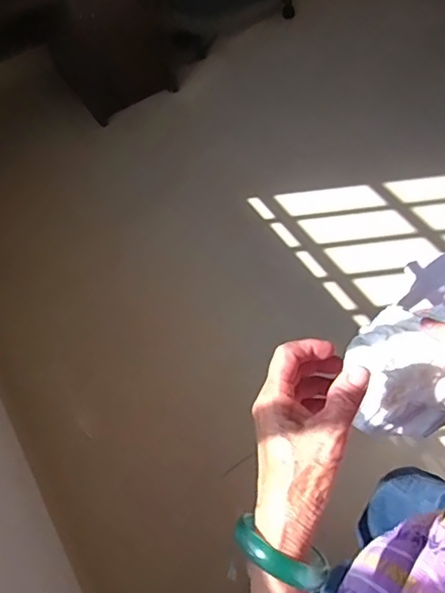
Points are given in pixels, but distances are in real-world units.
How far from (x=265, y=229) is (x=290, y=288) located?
7.87 inches

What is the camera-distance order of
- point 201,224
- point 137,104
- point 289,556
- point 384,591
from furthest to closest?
point 137,104, point 201,224, point 384,591, point 289,556

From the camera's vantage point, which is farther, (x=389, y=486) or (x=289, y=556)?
(x=389, y=486)

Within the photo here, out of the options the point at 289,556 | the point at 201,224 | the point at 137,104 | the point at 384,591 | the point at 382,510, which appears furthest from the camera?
the point at 137,104

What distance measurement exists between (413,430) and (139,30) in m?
1.427

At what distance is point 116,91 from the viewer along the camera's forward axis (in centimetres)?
161.3

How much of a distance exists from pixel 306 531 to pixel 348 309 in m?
1.098

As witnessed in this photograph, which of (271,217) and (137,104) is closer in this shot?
(271,217)

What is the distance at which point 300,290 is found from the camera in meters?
1.414

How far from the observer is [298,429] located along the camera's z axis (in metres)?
0.353

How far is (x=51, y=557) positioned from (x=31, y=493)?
0.440 ft

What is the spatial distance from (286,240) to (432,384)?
100.3 centimetres

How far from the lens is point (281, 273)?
1.431m

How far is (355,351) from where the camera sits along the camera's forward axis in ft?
1.871

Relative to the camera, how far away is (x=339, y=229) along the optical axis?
148.5 cm

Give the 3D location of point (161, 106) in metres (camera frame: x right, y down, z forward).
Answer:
(-0.224, -0.698, 1.718)

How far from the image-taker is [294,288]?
4.646 feet

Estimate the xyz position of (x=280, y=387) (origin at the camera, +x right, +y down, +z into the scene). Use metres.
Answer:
(0.040, 0.061, 0.367)

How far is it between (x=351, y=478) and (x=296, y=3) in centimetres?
177.8

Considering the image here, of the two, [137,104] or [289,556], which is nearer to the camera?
[289,556]

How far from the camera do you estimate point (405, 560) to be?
42.1 cm

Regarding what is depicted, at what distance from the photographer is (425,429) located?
1.722ft

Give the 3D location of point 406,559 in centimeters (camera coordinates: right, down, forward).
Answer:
(14.0, 19.7, 42.2)
